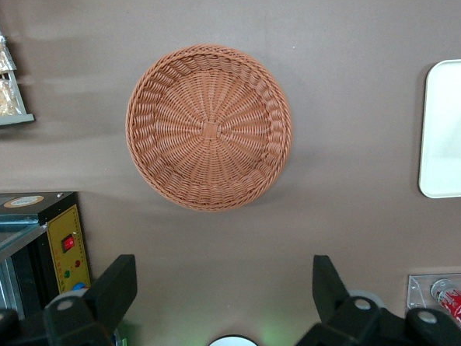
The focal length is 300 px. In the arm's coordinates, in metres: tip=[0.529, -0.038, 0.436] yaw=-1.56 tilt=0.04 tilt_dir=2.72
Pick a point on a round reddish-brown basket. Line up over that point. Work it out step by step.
Round reddish-brown basket: at (208, 127)
Spot straight below the gripper: (245, 146)
Error right in the image ≈ -0.069 m
Error up in the image ≈ 0.035 m
Image right, in the arm's axes = (cos(yaw), sin(yaw)) = (cos(-1.56), sin(-1.56)) = (0.011, -1.000)
Image up, in the arm's axes = (-sin(yaw), cos(yaw)) = (1.000, 0.011)
Move = error right × image right + error up × image up = -0.069 × (0.011, -1.000) + 0.035 × (1.000, 0.011) = (0.034, 0.069) m
Target = tip + move = (0.529, -0.038) + (0.034, 0.069) = (0.563, 0.031) m
Length of the move = √(0.034² + 0.069²) = 0.077 m
Already lined up (within 0.02 m)? 0.077 ≥ 0.02, so no
